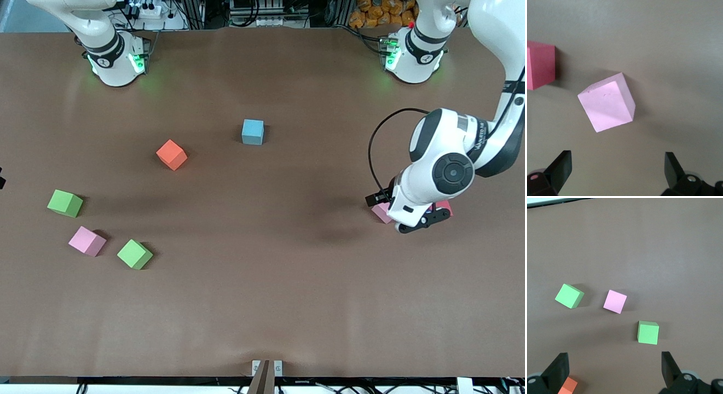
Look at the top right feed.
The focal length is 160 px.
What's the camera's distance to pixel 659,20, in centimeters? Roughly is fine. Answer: 23 centimeters
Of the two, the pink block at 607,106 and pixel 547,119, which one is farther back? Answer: Pixel 547,119
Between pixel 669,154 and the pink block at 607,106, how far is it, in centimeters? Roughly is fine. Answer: 11 centimeters
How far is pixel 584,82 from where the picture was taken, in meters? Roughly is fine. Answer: 0.28 meters
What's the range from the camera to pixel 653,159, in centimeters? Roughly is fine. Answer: 32 centimeters
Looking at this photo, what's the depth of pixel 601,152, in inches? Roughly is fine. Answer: 13 inches
